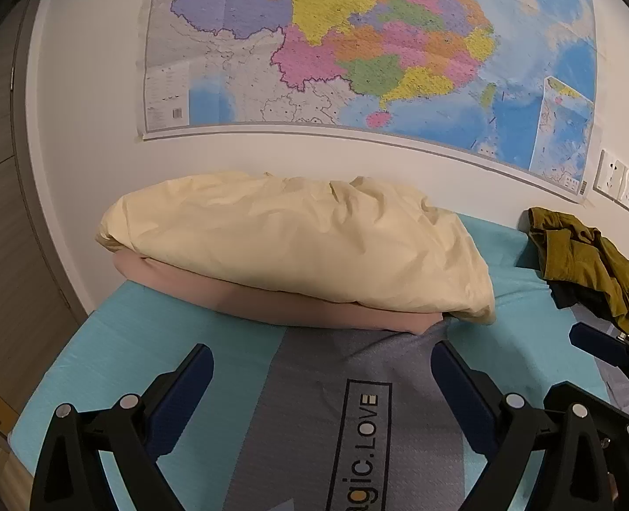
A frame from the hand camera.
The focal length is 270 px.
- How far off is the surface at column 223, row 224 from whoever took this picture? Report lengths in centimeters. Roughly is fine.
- approx. 30 cm
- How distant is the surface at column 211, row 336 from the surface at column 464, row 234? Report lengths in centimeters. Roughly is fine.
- approx. 30 cm
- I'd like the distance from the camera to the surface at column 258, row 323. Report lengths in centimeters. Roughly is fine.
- approx. 27 cm
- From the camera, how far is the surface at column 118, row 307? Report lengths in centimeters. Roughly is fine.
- approx. 26 cm
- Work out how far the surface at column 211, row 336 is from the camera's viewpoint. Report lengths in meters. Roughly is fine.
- approx. 0.25 m
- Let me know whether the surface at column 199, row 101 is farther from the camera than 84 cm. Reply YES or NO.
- NO
